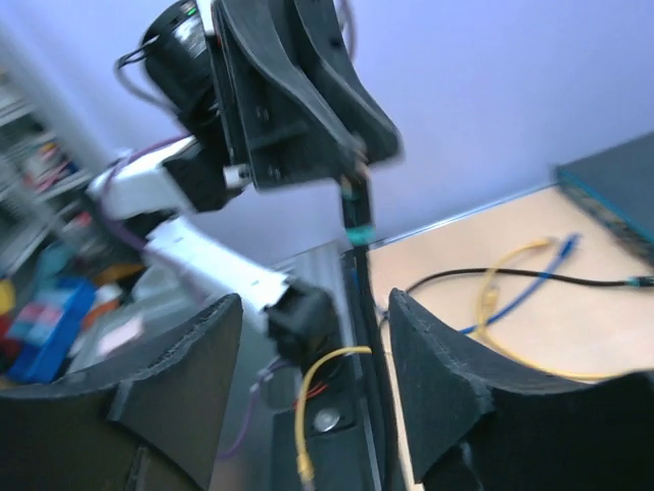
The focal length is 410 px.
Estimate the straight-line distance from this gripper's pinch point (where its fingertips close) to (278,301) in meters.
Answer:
0.34

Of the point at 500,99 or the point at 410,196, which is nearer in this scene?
the point at 500,99

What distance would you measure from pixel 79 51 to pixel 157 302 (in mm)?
495

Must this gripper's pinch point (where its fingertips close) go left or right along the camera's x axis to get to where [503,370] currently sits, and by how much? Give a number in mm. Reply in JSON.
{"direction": "right", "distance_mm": 38}

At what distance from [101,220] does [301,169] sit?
1.313ft

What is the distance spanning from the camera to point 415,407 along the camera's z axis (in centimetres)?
10.1

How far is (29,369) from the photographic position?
1654 millimetres

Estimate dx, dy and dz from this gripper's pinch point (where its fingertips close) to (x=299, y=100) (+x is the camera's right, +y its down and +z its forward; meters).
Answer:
(-0.007, -0.079, 0.016)

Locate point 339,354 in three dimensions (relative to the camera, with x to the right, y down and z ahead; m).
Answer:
(0.014, 0.142, 0.542)

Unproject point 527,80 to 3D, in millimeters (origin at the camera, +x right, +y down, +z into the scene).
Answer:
(320, -271, 645)

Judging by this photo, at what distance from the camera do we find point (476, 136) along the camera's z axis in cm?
69.5

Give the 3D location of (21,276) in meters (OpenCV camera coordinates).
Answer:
(-1.509, 0.139, 1.961)

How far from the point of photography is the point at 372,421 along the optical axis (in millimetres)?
489

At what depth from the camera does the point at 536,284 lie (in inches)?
21.45

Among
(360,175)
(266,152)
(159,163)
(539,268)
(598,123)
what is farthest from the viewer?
(598,123)

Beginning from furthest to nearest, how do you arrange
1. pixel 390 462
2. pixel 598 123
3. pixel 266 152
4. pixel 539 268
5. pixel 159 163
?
pixel 598 123 > pixel 539 268 > pixel 390 462 > pixel 159 163 > pixel 266 152

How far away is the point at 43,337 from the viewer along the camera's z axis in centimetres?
168.2

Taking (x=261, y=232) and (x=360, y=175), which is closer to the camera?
(x=360, y=175)

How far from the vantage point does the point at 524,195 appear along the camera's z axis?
2.286ft

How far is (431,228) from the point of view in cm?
72.5

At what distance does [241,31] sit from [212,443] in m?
0.17

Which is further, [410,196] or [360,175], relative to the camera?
[410,196]

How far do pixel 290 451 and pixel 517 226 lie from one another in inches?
18.71

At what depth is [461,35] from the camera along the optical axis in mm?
600

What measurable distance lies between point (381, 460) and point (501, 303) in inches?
10.13

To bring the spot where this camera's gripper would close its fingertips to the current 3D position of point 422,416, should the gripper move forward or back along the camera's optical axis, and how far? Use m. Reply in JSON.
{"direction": "back", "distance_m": 0.057}

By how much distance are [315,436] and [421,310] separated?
0.44 meters
